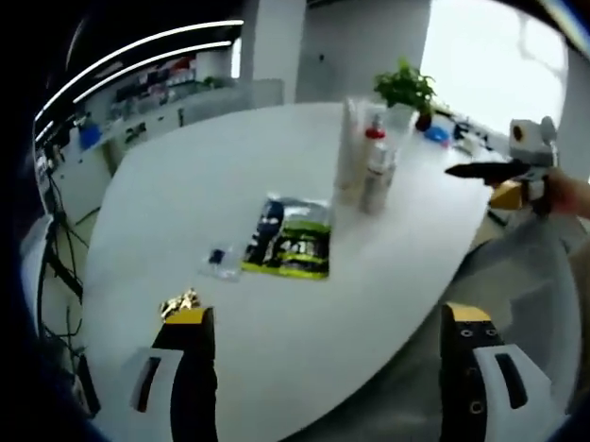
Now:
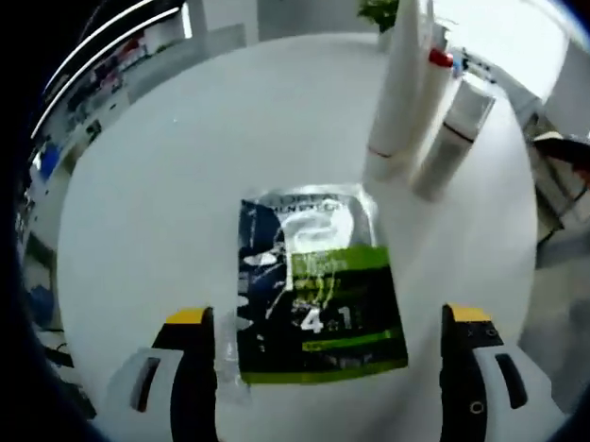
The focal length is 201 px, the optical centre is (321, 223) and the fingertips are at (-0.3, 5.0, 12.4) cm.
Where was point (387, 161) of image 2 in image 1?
[344, 190]
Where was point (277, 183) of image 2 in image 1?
[288, 194]
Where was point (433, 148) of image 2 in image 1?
[364, 181]
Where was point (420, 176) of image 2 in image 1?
[361, 198]
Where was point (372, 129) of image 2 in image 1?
[337, 173]
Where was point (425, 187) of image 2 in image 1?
[364, 206]
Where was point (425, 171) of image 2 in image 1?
[362, 195]
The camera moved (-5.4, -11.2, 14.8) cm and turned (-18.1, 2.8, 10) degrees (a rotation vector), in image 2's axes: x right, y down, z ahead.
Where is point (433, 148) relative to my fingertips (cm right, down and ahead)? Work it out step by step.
In image 1: (364, 181)
Lens distortion: too large to triangulate
Depth ≈ 13.4 cm
Right of the camera ≈ 8.9 cm
Down from the camera ≈ -5.9 cm
Offset = (right, down, depth) - fingertips = (8.9, -5.9, 13.4) - (-0.3, 5.0, 12.4) = (9.2, -10.9, 1.0) cm
Is that point where the fingertips would close? no
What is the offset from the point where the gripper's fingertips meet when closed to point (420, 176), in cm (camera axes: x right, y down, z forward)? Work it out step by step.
In image 1: (361, 198)
Lens distortion: too large to triangulate
Depth ≈ 16.4 cm
Right of the camera ≈ 9.0 cm
Down from the camera ≈ -4.3 cm
Offset = (right, down, depth) - fingertips = (9.0, -4.3, 16.4) - (-0.3, 5.0, 12.4) = (9.3, -9.3, 4.0) cm
Is that point where the fingertips would close? no
